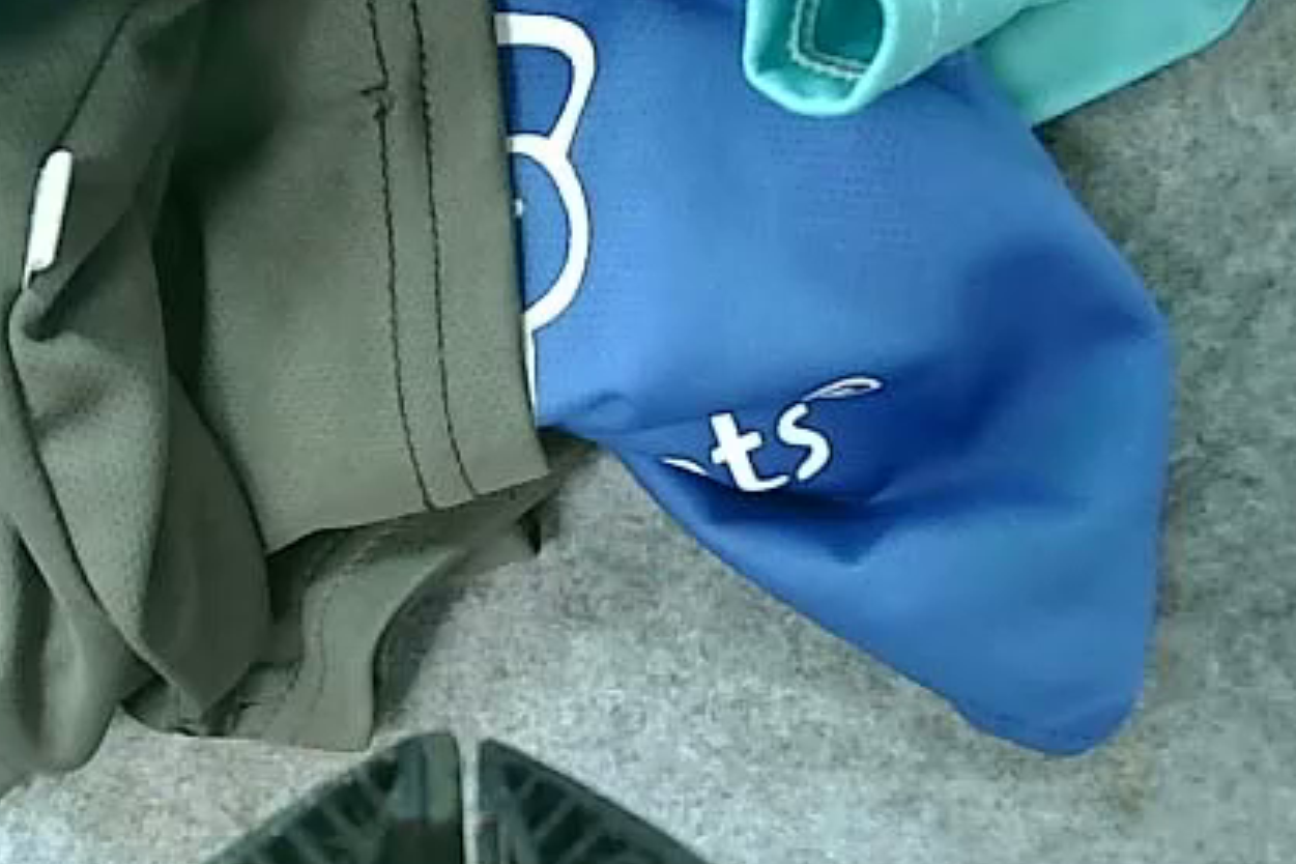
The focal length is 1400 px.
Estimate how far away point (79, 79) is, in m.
0.178
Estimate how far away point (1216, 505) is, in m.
0.229
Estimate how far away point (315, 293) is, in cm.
19.9
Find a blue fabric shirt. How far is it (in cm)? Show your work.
Pixel: (862, 343)
Edges: (614, 450), (974, 64)
Span in pixels = sqrt((974 - 614)^2 + (450 - 64)^2) = 528 px
Real span ≈ 7.5 cm
Depth = focal length * real span / span in pixels = 1400 * 7.5 / 528 = 19.9 cm
